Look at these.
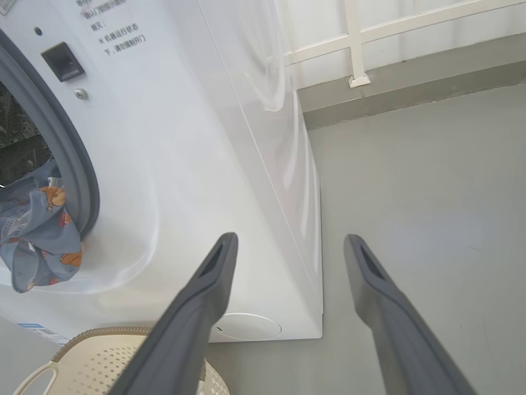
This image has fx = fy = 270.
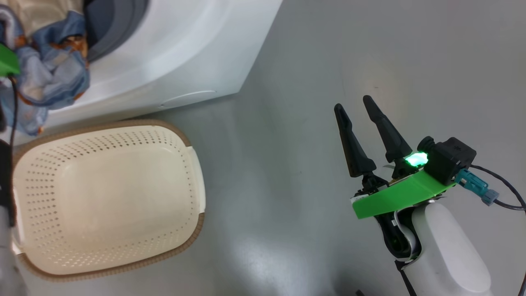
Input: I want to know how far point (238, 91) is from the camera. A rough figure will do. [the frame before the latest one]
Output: Its depth is about 20 cm.
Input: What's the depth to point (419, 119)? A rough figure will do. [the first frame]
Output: 64 cm or so.
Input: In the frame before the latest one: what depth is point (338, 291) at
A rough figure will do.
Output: Looks like 43 cm.
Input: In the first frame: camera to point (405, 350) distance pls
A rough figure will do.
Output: It's 6 cm away.
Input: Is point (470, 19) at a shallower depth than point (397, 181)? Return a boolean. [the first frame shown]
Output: false
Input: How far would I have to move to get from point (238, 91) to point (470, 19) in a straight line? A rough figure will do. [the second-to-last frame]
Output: Approximately 82 cm.
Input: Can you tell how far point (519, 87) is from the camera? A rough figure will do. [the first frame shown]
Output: 60 cm or so.
